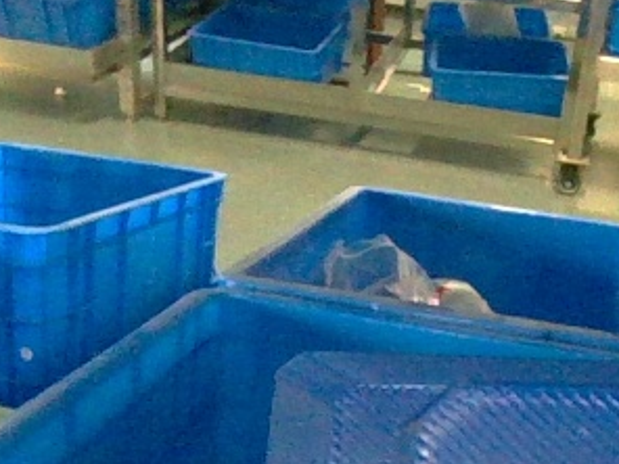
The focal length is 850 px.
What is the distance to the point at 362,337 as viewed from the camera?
56.6cm

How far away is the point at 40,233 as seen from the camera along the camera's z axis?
2.294ft

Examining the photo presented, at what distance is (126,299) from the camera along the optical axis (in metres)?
0.854

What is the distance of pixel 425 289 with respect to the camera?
0.781m

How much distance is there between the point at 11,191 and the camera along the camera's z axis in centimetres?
113.8

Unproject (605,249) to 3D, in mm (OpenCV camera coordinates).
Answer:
(342, 19, 954)

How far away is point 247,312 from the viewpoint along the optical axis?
578 millimetres

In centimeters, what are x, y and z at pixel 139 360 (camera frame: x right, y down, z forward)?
(-9.2, 7.1, 47.1)

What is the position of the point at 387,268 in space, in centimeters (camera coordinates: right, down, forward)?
(7.4, 3.5, 79.4)

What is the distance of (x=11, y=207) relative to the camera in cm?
113.9

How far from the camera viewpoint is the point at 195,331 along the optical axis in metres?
0.546

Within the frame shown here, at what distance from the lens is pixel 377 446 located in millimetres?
64
